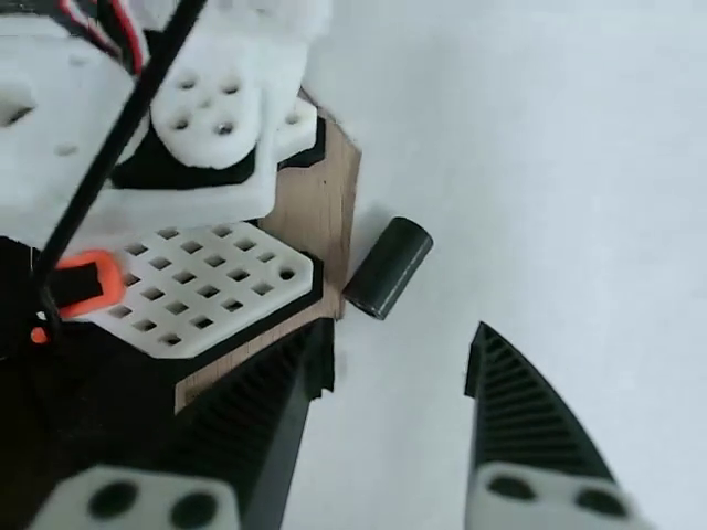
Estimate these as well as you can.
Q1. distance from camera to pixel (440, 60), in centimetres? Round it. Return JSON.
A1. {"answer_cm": 21}

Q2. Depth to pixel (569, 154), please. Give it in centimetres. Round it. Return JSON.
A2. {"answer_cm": 20}

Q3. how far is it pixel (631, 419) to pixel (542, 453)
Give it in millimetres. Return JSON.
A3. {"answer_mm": 125}

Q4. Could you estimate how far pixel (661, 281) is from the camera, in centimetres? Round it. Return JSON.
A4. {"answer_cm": 20}

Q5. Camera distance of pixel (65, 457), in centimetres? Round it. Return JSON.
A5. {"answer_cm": 16}

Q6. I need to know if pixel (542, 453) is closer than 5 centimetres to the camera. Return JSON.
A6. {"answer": false}

